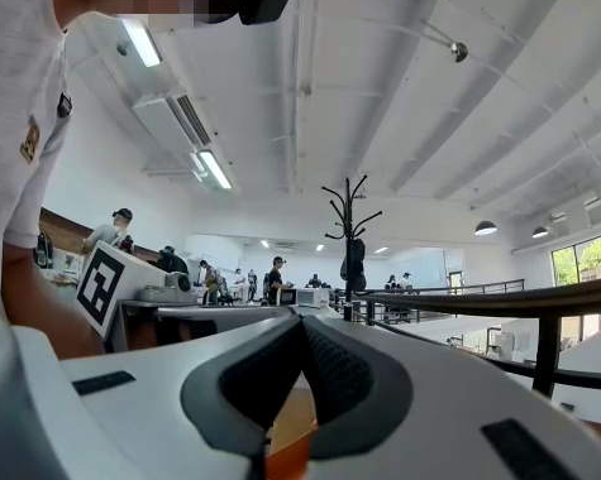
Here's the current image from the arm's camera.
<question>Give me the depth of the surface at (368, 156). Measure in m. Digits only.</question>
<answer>3.96</answer>
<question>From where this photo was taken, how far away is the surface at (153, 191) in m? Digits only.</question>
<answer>3.78</answer>
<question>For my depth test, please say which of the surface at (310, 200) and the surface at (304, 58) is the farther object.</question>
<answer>surface at (310, 200)</answer>
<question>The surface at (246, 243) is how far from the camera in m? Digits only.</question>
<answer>5.78</answer>
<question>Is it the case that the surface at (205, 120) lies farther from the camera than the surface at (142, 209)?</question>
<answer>no</answer>
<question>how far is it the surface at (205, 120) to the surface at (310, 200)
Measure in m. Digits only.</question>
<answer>3.49</answer>
